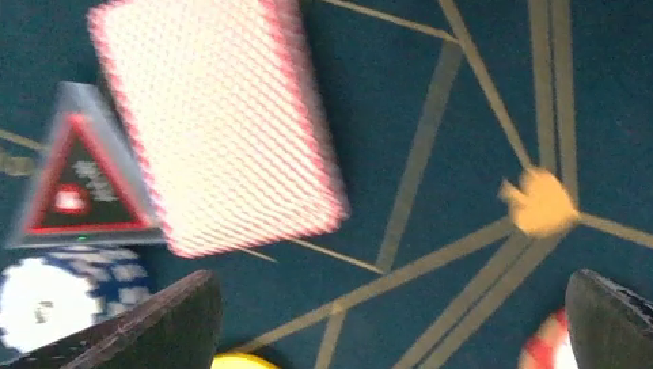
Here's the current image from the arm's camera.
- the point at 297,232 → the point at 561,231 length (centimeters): 9.5
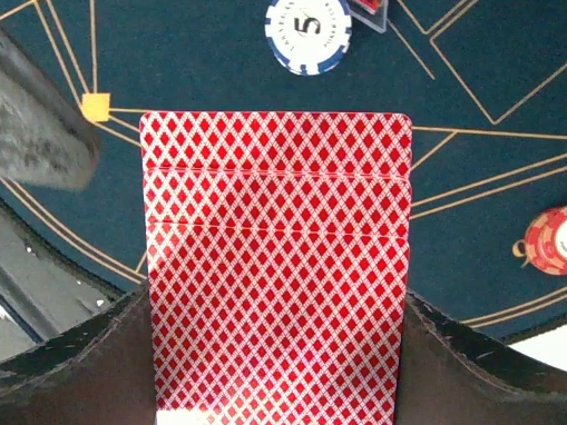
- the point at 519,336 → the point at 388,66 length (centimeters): 18.6
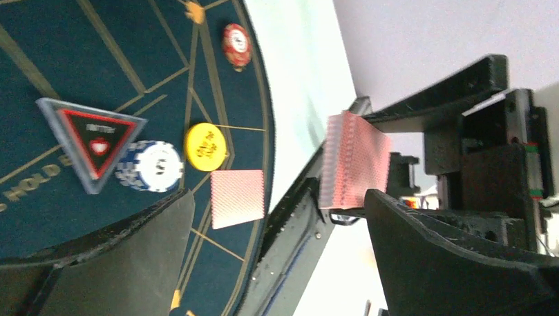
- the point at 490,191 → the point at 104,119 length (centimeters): 26.5
